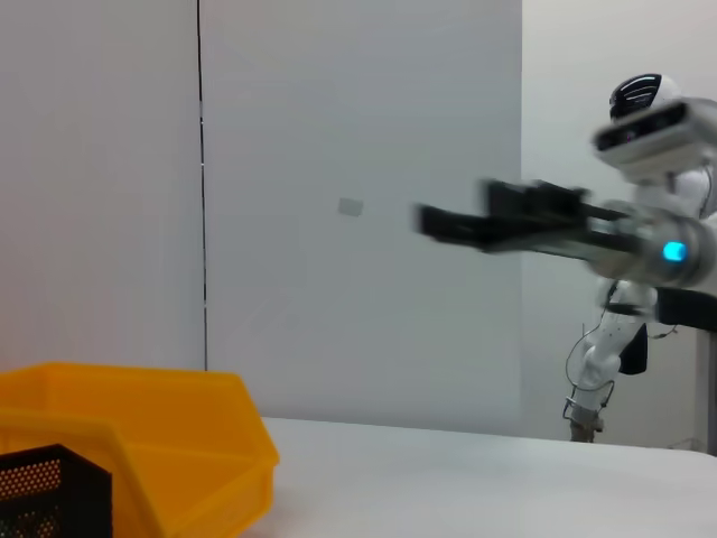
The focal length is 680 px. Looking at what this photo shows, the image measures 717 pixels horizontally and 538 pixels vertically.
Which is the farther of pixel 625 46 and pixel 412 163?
pixel 625 46

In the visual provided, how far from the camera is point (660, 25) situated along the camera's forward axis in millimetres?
2340

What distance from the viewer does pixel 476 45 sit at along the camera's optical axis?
0.796m

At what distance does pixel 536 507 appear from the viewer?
57.4 centimetres

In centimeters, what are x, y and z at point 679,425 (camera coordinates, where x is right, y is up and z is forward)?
(114.6, -53.6, 240.7)

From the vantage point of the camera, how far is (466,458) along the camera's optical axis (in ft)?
2.284

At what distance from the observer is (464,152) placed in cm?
80.5

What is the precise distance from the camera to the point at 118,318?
71.7cm

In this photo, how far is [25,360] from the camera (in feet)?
1.946

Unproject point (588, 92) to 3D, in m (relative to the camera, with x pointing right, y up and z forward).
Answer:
(0.825, 0.625, 2.389)

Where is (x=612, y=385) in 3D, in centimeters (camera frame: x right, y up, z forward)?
(71.6, -31.0, 188.7)

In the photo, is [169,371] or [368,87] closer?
[169,371]

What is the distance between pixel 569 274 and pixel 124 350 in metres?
1.962

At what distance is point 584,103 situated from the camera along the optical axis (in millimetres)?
2392

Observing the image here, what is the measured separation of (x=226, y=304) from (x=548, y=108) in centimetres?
185.9

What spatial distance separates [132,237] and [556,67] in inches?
80.11

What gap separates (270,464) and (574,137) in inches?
85.40

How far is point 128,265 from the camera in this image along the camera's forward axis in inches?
28.92

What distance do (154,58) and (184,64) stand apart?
0.066m

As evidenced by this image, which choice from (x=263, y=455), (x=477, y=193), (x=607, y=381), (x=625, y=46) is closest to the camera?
(x=263, y=455)

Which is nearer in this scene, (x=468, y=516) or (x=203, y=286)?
(x=468, y=516)

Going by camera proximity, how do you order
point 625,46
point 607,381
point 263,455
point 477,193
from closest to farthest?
point 263,455
point 477,193
point 607,381
point 625,46

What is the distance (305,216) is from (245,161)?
10.5 centimetres
